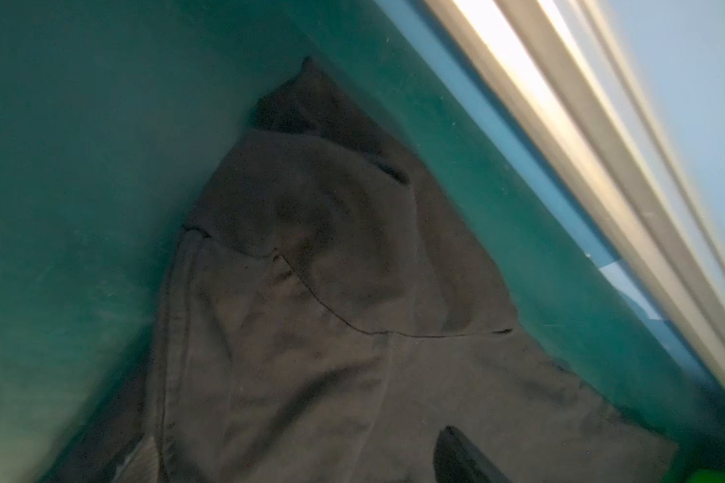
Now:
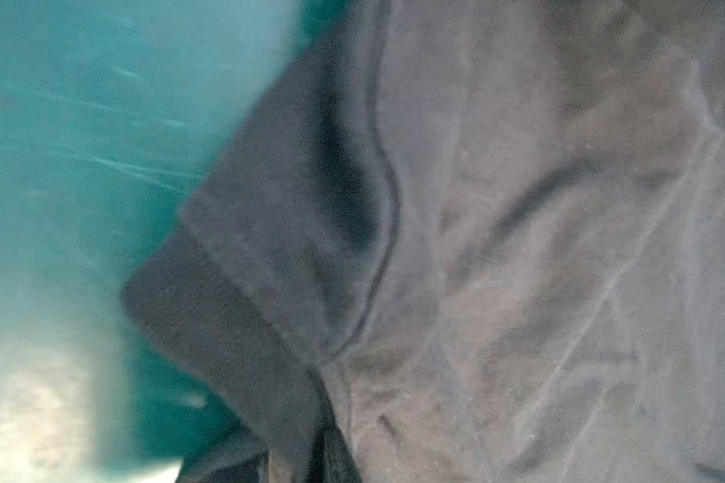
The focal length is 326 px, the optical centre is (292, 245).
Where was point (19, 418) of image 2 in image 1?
out of view
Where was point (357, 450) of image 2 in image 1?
out of view
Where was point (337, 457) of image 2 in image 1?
moved
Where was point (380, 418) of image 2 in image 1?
out of view
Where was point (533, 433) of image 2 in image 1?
out of view
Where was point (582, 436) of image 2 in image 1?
out of view
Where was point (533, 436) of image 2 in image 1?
out of view
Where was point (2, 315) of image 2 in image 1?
out of view
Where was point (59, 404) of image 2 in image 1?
out of view
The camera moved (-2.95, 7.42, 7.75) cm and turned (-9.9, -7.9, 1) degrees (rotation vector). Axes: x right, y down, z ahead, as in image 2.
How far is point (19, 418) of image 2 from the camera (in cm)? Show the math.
Same point in image 1: out of view, so can't triangulate
Depth ≈ 7.8 cm
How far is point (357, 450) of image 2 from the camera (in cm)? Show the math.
Same point in image 1: out of view, so can't triangulate
Depth ≈ 10.4 cm
